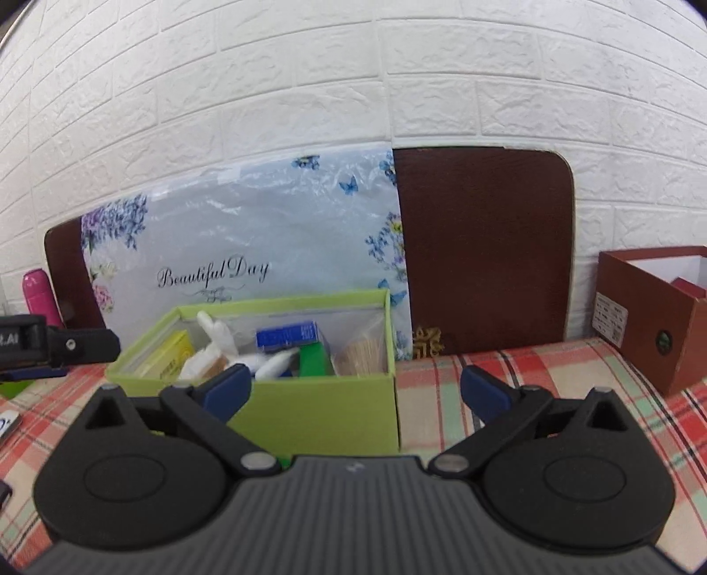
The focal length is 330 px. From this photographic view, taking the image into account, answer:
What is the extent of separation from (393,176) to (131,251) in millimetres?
357

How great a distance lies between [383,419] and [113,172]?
487 mm

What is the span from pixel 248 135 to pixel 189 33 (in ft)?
0.626

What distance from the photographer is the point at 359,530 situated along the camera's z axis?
0.040 metres

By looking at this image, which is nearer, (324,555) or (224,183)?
(324,555)

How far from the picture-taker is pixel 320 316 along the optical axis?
370 mm

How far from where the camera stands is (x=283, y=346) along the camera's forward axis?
27.8 cm

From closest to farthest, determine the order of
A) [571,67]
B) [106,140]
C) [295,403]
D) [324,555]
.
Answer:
[324,555]
[295,403]
[571,67]
[106,140]

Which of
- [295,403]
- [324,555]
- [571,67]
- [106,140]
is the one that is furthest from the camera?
[106,140]

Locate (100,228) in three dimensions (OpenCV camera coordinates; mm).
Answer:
(-376, -87, 374)

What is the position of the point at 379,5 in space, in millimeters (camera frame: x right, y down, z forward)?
(29, -327, 276)

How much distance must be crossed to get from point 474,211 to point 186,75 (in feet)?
1.304

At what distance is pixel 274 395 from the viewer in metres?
0.225

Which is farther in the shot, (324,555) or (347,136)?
(347,136)

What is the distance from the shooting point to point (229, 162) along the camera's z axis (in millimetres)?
356

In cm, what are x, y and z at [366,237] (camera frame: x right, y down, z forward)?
(1.3, -5.3, 34.8)

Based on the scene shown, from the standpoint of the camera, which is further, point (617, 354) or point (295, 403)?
point (617, 354)

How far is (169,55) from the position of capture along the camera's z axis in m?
0.308

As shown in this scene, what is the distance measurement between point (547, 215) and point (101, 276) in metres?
0.614

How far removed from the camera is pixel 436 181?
324mm

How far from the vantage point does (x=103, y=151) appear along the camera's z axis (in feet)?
1.178

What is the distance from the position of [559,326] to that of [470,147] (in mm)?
244

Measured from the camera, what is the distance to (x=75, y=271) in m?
0.408
